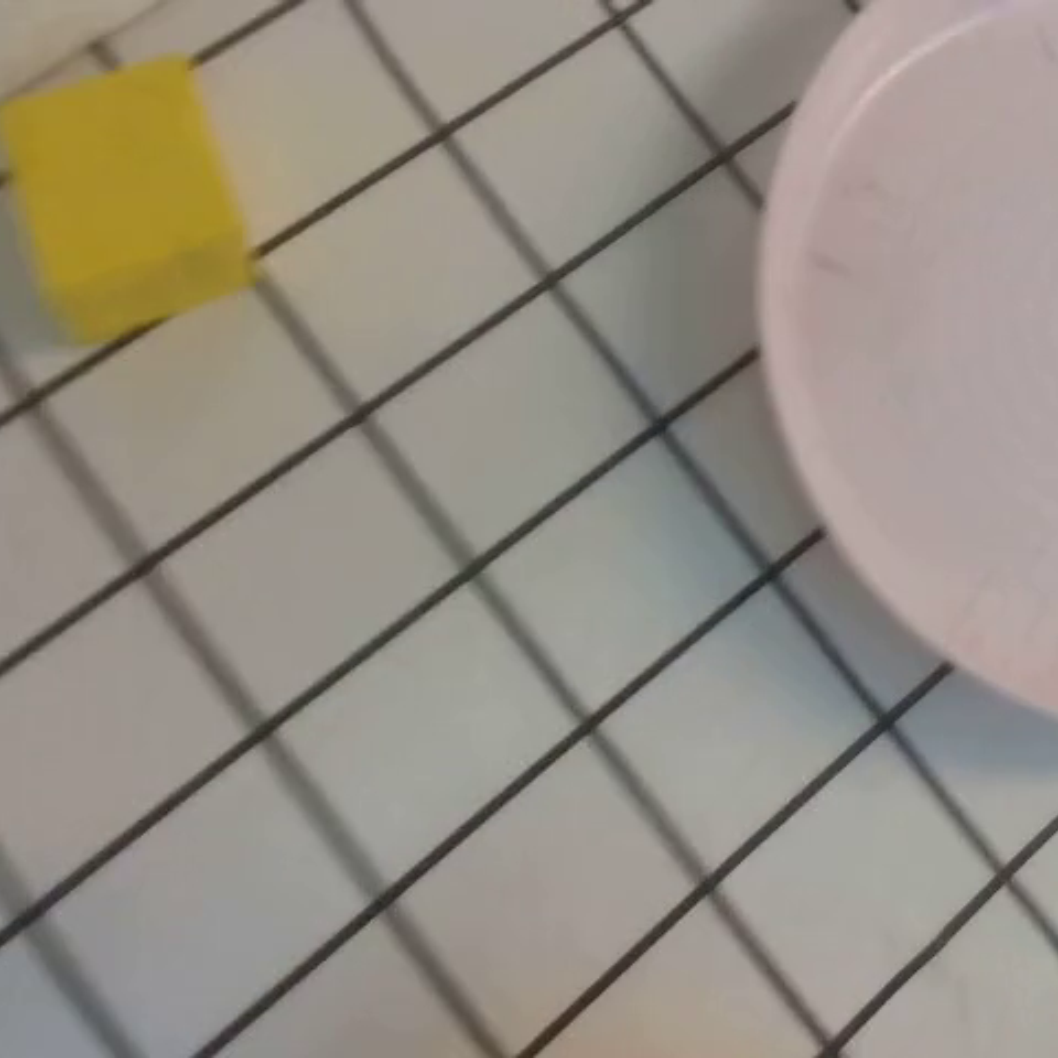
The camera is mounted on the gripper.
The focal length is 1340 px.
### I need the width of the yellow block. Use centimetres. Roughly is fine.
roughly 4 cm

### The yellow block — depth, in centimetres? Roughly is fine.
roughly 29 cm

